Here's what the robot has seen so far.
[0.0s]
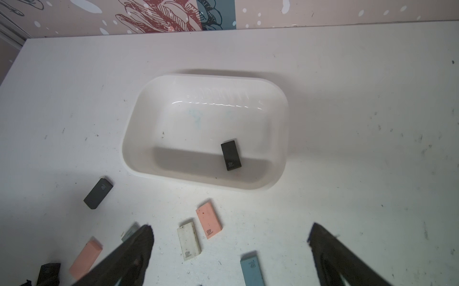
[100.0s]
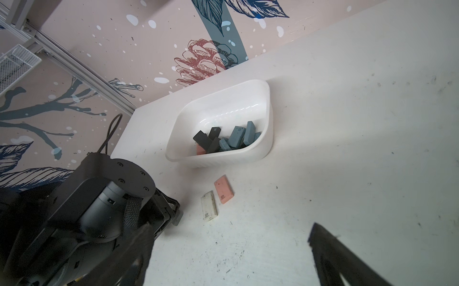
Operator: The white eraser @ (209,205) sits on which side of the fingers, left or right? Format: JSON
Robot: {"value": "left"}
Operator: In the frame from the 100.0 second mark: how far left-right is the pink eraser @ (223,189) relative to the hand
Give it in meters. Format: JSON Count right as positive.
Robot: {"right_m": -0.014}
